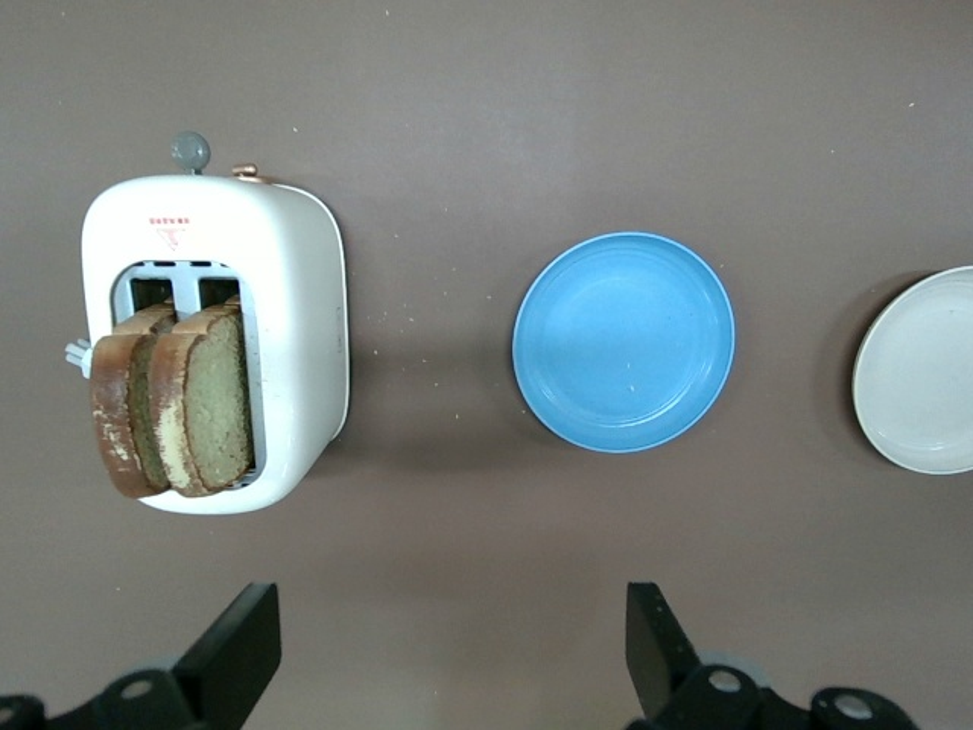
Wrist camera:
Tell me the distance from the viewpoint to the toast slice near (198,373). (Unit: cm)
Around 33 cm.
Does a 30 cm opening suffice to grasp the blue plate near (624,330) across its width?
yes
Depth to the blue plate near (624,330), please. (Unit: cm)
It's roughly 54 cm from the lens.
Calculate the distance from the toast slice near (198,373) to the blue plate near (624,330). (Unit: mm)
roughly 356 mm
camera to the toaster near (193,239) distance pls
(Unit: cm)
35 cm, roughly.
